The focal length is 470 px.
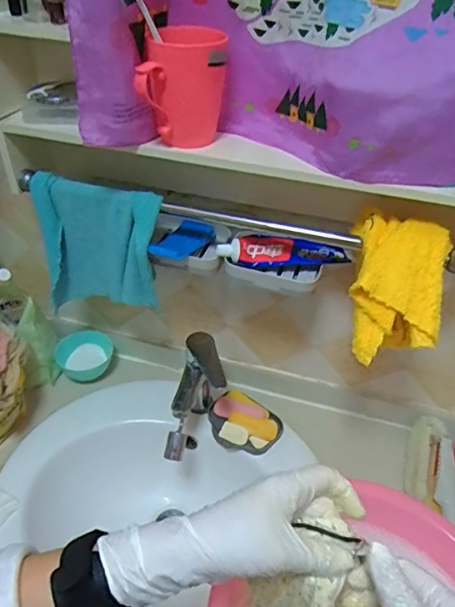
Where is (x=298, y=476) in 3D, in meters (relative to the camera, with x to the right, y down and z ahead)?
(0.051, 0.124, 0.337)

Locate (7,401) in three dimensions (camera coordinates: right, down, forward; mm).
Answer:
(-314, 140, 672)

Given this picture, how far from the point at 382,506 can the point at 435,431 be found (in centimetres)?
22.7

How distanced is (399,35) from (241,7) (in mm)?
179

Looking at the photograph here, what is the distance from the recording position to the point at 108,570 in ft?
0.992

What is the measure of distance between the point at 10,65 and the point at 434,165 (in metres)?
0.492

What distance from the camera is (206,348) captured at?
2.358ft

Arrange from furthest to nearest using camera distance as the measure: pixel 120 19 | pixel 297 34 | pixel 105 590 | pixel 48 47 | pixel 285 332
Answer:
pixel 285 332 → pixel 48 47 → pixel 297 34 → pixel 120 19 → pixel 105 590

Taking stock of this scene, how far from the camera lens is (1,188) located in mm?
761

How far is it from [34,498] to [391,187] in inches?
25.11

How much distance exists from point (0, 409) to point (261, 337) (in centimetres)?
41.9

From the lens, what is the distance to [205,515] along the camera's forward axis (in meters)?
0.319

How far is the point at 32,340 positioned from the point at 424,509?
64.5cm

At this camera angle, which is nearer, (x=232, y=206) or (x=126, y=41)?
(x=126, y=41)

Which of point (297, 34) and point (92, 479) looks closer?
point (297, 34)

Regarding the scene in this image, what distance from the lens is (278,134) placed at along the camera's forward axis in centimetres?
55.5

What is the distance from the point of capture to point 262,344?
831mm

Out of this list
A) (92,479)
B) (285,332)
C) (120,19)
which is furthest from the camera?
(285,332)

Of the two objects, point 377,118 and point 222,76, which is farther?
point 222,76

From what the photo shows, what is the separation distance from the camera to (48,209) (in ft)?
2.107

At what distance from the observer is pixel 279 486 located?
32.8 cm

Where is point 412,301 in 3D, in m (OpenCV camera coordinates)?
(0.198, -0.002, 0.504)

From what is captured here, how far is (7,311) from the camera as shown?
0.775 meters
